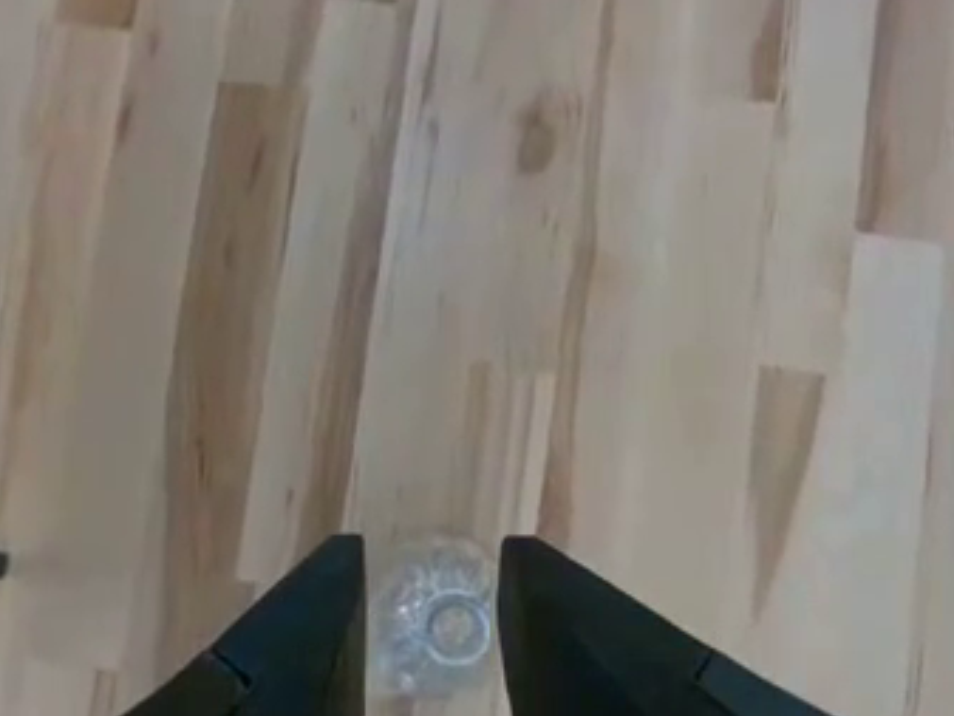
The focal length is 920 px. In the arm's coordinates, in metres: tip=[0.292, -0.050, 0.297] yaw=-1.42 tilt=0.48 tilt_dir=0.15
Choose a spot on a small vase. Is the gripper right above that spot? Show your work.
Small vase: at (437, 621)
Spot straight below the gripper: (387, 548)
Offset right in the image ≈ 0.017 m
Offset up in the image ≈ -0.027 m
Image right, in the arm's axes = (cos(yaw), sin(yaw)) = (cos(-1.42), sin(-1.42)) = (0.150, -0.989)
Image up, in the arm's axes = (-sin(yaw), cos(yaw)) = (0.989, 0.150)
Move = offset right × image right + offset up × image up = 0.017 × (0.150, -0.989) + (-0.027) × (0.989, 0.150) = (-0.024, -0.021) m
Target = tip + move = (0.292, -0.050) + (-0.024, -0.021) = (0.268, -0.071) m
Length of the move = √((-0.024)² + (-0.021)²) = 0.032 m
Lined up (within 0.02 m)? 0.032 ≥ 0.02, so no
